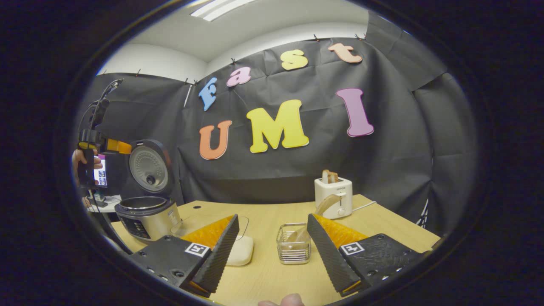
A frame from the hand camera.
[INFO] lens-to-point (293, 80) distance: 28.8 inches
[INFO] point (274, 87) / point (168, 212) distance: 36.8 inches
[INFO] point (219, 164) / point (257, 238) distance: 27.0 inches
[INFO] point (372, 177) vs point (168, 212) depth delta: 11.9 inches
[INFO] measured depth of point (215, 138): 38.5 inches
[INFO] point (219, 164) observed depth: 37.2 inches
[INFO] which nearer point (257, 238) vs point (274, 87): Point (257, 238)
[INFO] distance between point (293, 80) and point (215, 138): 28.4 inches
